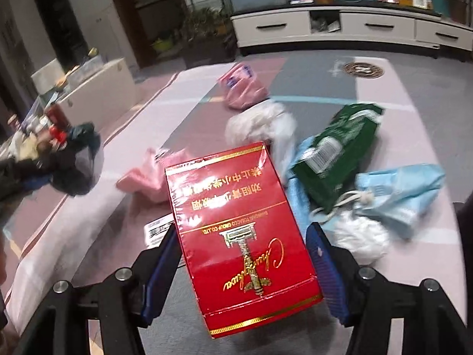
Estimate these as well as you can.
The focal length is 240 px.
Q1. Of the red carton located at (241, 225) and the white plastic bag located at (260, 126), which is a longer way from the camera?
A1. That's the white plastic bag.

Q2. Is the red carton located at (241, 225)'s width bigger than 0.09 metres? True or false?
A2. false

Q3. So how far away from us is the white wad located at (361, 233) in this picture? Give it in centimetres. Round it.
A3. I'd estimate 14 centimetres.

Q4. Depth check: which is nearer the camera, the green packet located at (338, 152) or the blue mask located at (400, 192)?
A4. That would be the blue mask.

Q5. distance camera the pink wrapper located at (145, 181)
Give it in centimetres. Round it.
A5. It's 21 centimetres away.

